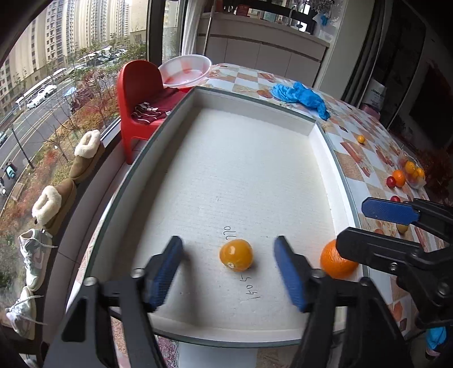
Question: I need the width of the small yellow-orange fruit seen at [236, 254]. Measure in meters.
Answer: Best guess: 0.024 m.

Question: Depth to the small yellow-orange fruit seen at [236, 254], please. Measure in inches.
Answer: About 4.3 in.

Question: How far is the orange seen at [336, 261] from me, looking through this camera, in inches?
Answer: That's 4.5 in.

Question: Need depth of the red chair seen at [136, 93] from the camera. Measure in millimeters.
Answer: That's 640 mm.

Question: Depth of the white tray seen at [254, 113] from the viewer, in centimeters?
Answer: 25.5 cm, roughly.

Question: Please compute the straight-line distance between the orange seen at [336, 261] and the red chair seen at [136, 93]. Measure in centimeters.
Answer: My estimate is 90.7 cm.

